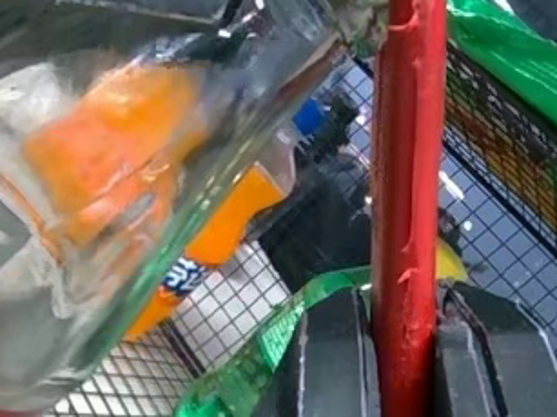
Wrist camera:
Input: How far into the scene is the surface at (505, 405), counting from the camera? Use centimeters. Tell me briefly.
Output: In camera coordinates, the surface at (505, 405) has a depth of 6.7 centimeters.
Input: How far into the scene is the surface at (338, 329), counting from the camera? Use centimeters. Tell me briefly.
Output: In camera coordinates, the surface at (338, 329) has a depth of 7.8 centimeters.
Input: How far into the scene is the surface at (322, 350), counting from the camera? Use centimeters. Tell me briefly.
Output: In camera coordinates, the surface at (322, 350) has a depth of 7.5 centimeters.
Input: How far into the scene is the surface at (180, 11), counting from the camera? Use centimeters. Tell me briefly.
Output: In camera coordinates, the surface at (180, 11) has a depth of 9.5 centimeters.
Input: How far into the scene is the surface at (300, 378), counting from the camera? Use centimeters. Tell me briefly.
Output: In camera coordinates, the surface at (300, 378) has a depth of 7.2 centimeters.
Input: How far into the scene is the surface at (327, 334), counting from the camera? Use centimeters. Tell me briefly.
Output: In camera coordinates, the surface at (327, 334) has a depth of 7.7 centimeters.
